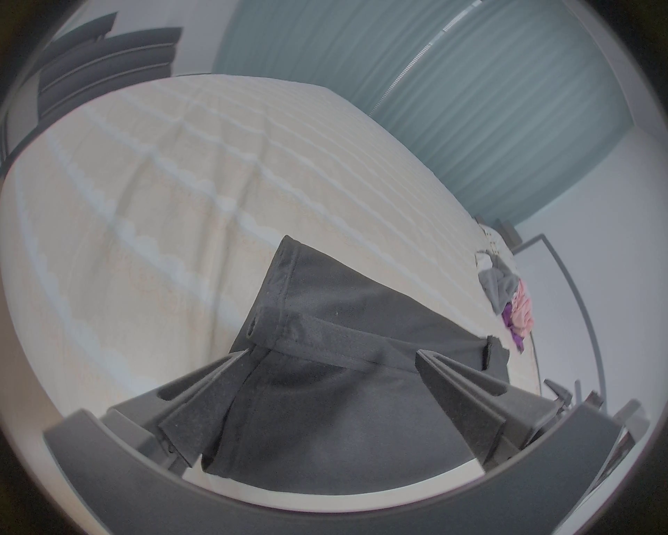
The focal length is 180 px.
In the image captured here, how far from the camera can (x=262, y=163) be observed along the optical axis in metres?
0.197

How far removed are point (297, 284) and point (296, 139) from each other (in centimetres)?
27.7

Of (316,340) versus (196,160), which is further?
(196,160)

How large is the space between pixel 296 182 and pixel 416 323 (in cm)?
22.7

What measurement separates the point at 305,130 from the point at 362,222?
244 mm

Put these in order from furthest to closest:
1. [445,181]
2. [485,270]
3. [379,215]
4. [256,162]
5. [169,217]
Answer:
[445,181] > [485,270] > [379,215] > [256,162] > [169,217]

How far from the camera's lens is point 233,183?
0.161 meters

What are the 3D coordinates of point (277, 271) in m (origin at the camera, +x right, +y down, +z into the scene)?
(-0.043, 0.002, 0.136)

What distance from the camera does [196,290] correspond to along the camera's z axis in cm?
10.6

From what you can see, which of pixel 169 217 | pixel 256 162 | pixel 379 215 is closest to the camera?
pixel 169 217

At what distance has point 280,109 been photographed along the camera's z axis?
314 millimetres

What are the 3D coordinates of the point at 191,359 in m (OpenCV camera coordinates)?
(-0.086, 0.056, 0.085)

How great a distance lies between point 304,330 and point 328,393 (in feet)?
0.159

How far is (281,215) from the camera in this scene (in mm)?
180

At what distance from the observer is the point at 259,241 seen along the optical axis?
153 millimetres

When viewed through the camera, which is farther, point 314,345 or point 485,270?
point 485,270

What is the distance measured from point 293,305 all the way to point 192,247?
0.090 meters

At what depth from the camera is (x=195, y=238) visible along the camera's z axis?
120 millimetres

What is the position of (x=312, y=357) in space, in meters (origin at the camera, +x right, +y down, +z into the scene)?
(-0.014, 0.062, 0.117)

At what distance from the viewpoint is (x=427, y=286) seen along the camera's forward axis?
0.268 m

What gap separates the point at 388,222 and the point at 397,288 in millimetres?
127

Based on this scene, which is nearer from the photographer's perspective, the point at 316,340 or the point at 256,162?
the point at 316,340

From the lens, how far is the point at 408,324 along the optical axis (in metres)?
0.186
